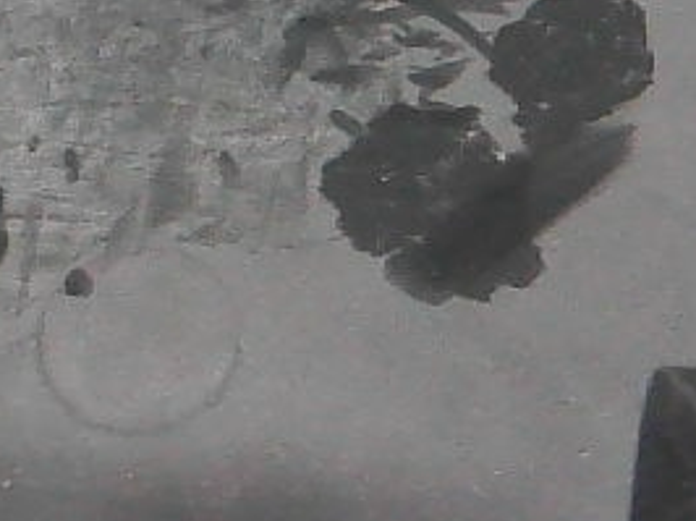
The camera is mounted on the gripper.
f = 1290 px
Check: the point at [558, 409] nearer than 10 centimeters to camera? Write 1 for yes and 0 for no. -> 0
Has the point at [545, 312] got more than 42 centimeters of space between it and the camera? Write 1 for yes and 0 for no. -> 0
Please tell me the depth of the point at [472, 380] as seen from the camera. -> 26.8 centimeters
Work out how far the point at [464, 132] is from the camera's viewpoint. -> 29.8 centimeters
